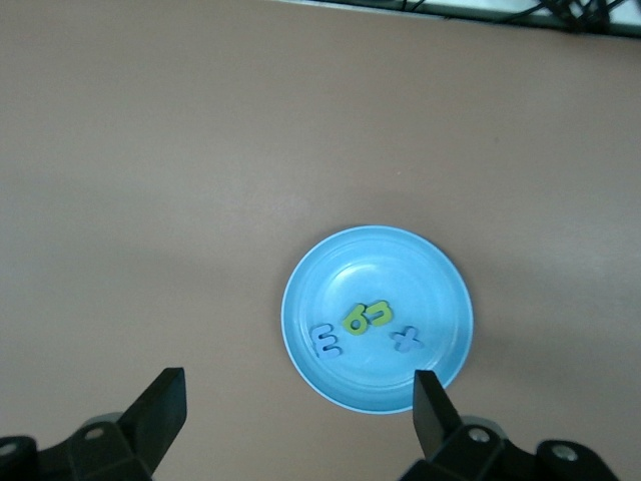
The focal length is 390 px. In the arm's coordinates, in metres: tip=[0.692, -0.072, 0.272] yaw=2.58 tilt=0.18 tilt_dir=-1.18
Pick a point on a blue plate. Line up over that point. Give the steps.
Blue plate: at (377, 306)
Going straight down, the gripper lands at: (350, 303)
Gap right in the image ~ 0.029 m
Gap up in the image ~ -0.002 m
Image right, in the arm's axes = (cos(yaw), sin(yaw)) = (cos(2.58), sin(2.58)) = (-0.846, 0.533)
Image up, in the arm's axes = (-sin(yaw), cos(yaw)) = (-0.533, -0.846)
Move = gap right * image right + gap up * image up = 0.029 * (-0.846, 0.533) + (-0.002) * (-0.533, -0.846) = (-0.023, 0.017) m
Goal = tip + move = (0.692, -0.072) + (-0.023, 0.017) = (0.669, -0.055) m
Distance to move = sqrt((-0.023)**2 + 0.017**2) = 0.029 m
Lined up already (within 0.02 m)? 0.029 >= 0.02, so no
